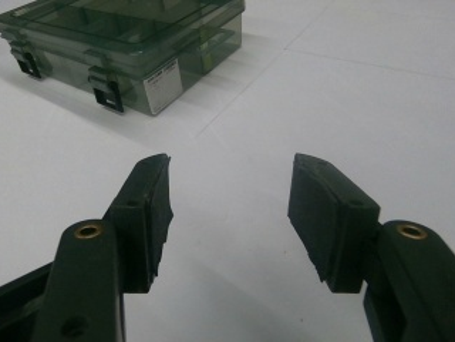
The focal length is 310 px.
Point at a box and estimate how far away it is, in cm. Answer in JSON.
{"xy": [130, 49], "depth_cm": 20.1}
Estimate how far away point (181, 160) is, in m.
0.196
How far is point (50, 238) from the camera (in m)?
0.167
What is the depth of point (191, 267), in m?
0.146
